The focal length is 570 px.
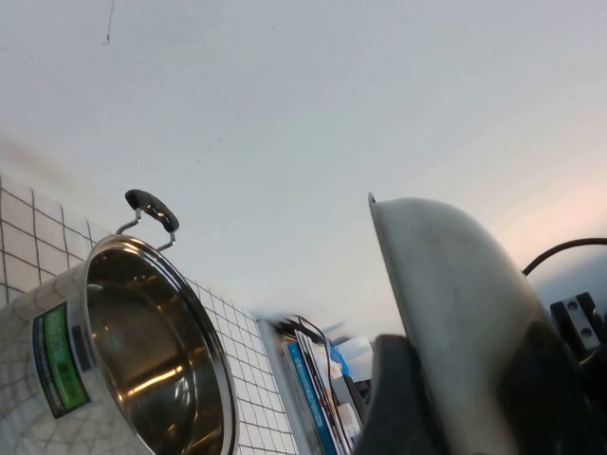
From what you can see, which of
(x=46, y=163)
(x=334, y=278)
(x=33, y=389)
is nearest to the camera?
(x=33, y=389)

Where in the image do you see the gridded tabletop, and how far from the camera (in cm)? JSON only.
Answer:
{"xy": [24, 238], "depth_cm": 62.5}

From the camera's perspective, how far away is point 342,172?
796 mm

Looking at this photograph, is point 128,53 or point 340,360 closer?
point 128,53

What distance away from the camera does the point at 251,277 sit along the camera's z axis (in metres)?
1.02

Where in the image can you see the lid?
(455, 314)

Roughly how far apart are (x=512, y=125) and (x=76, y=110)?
562mm

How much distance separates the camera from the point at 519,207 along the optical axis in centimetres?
103.3

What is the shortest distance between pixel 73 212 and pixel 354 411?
0.83 metres

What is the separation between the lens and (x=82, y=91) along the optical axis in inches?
22.42

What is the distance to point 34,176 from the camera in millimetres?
659

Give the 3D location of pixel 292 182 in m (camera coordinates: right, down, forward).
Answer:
(-0.010, -0.073, 0.791)

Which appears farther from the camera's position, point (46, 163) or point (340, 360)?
point (340, 360)

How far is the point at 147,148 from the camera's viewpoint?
666 millimetres

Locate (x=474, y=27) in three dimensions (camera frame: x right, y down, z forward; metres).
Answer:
(0.186, -0.221, 0.616)

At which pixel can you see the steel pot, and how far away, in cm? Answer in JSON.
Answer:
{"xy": [134, 352], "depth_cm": 55.4}

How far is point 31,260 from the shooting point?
0.62 m

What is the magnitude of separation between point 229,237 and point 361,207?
0.21m

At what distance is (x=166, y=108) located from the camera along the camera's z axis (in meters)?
0.62

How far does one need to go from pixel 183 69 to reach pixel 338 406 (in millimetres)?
916
